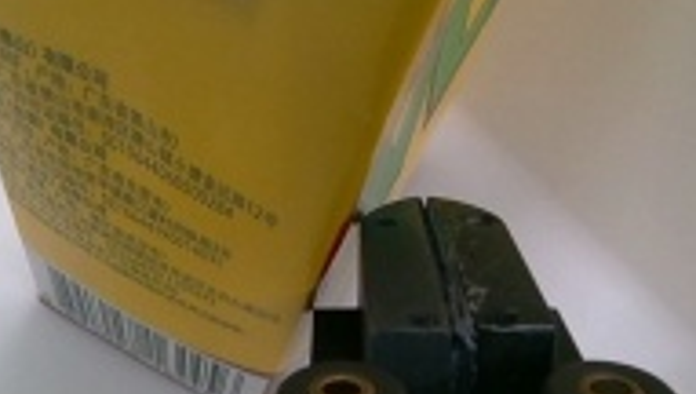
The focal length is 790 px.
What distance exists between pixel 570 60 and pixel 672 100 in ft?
0.06

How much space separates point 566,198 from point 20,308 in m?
0.10

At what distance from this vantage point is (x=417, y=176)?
15.8cm

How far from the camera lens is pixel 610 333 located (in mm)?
146

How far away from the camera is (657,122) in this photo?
13.0 cm

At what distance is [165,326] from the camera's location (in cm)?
9.7

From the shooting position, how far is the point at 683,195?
13.4cm

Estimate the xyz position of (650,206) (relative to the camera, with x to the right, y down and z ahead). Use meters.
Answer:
(0.053, 0.002, 0.140)

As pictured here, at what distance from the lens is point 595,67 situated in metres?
0.13

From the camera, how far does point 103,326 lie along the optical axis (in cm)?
12.0

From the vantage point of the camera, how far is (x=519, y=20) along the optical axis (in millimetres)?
139

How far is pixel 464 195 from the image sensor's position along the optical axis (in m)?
0.16

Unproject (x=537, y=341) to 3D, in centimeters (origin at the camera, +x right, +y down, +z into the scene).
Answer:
(1.8, 1.4, 7.5)

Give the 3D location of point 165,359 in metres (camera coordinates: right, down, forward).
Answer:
(-0.028, 0.025, 0.119)
